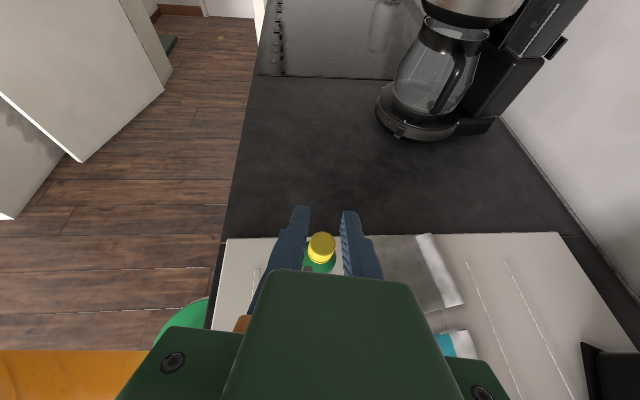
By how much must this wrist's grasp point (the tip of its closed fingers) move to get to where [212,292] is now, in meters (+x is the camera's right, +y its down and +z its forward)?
(-0.142, 0.105, 0.128)

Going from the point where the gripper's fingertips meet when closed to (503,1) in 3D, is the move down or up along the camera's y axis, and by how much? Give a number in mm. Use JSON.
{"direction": "up", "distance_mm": 261}

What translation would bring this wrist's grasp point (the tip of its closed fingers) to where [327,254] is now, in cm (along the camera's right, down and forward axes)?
(0.2, 3.0, 1.6)

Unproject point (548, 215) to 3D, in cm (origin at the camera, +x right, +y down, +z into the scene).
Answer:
(39.6, 2.7, 40.0)

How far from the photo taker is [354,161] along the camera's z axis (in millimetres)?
439

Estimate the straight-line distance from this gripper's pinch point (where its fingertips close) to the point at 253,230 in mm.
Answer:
210

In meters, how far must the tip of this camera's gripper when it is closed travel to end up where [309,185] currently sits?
0.237

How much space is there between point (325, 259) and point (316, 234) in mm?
22

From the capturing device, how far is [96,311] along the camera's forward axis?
1.057 metres

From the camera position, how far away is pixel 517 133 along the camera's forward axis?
1.662 ft

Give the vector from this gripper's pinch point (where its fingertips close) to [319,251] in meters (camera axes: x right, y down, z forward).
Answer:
(-0.004, 0.028, 0.016)

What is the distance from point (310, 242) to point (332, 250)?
0.019 meters

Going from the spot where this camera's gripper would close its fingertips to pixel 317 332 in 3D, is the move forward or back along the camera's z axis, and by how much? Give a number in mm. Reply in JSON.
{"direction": "back", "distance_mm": 132}

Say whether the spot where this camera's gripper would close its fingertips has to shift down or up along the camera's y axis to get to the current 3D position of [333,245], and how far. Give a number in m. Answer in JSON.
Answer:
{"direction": "down", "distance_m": 0.024}

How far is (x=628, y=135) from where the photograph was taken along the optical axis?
1.101 feet

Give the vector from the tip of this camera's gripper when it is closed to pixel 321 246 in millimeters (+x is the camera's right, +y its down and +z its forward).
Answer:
(-3, 24, 19)

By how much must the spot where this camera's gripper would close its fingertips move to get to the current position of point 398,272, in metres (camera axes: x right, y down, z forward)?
(0.104, 0.086, 0.148)

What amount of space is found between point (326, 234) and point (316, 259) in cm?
2.2

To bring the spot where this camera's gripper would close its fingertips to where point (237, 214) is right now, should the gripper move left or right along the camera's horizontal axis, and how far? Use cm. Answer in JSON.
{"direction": "left", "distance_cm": 13.3}

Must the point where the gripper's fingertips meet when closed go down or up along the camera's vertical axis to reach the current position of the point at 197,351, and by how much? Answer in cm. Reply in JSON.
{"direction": "down", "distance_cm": 2.1}
